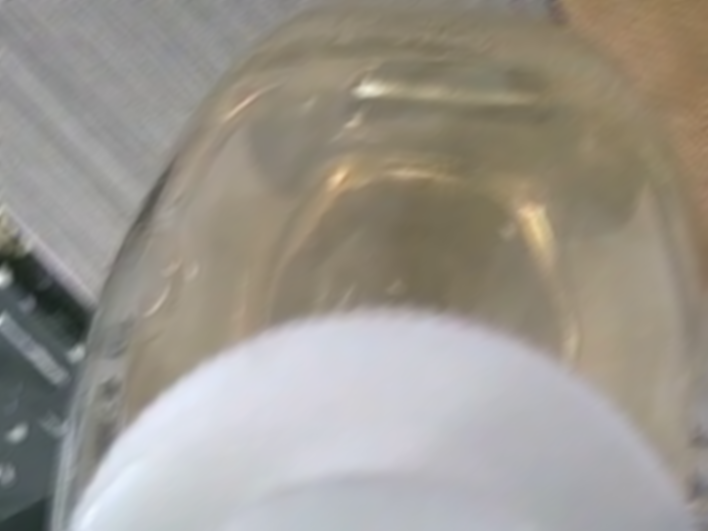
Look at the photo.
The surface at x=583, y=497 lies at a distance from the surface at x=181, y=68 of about 0.224 m.
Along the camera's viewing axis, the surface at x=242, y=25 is 0.275 m out.
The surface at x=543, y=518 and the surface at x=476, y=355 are 0.012 m apart.
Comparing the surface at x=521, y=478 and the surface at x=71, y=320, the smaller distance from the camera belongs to the surface at x=521, y=478.
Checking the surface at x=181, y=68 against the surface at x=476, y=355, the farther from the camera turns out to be the surface at x=181, y=68.
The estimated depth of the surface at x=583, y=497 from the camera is 0.071 m.
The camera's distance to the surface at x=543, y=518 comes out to 0.069 m.
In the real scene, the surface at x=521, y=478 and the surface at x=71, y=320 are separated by 0.229 m, point to point.
